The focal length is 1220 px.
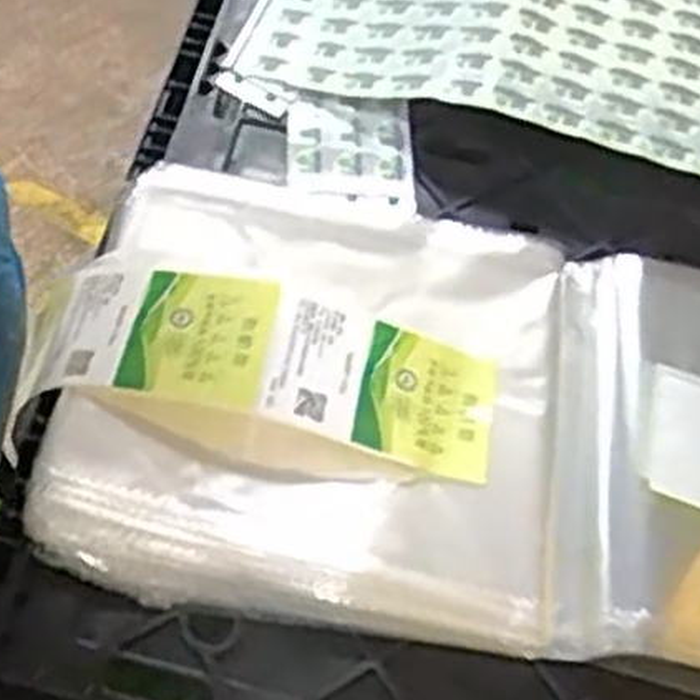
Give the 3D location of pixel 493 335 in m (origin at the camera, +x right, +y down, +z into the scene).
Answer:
(0.063, -0.007, 0.553)

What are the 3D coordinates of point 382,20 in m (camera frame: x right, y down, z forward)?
(0.018, -0.180, 0.657)

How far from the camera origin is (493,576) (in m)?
0.492

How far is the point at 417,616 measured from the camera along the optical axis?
482 mm

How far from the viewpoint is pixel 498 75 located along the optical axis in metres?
0.617

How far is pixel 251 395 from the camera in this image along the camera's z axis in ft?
1.667

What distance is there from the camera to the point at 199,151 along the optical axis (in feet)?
1.960

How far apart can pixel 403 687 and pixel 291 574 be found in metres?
0.058

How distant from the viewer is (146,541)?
484 millimetres

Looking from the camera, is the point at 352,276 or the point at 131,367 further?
the point at 352,276

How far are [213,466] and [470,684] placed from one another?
130 millimetres

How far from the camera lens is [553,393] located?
54.2 centimetres

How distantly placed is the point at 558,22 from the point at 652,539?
28.8cm

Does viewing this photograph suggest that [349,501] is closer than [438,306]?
Yes

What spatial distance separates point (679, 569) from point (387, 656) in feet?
0.388

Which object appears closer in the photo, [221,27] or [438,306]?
[438,306]

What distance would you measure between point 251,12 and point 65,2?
128.4 cm

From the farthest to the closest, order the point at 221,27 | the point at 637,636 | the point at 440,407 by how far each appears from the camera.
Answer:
the point at 221,27 → the point at 440,407 → the point at 637,636

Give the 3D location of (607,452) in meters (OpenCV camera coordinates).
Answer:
(0.106, 0.041, 0.519)

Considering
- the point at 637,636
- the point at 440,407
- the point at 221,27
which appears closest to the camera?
the point at 637,636

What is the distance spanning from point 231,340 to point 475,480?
0.380ft

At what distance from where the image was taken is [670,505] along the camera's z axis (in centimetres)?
50.8

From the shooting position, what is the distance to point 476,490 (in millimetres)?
511
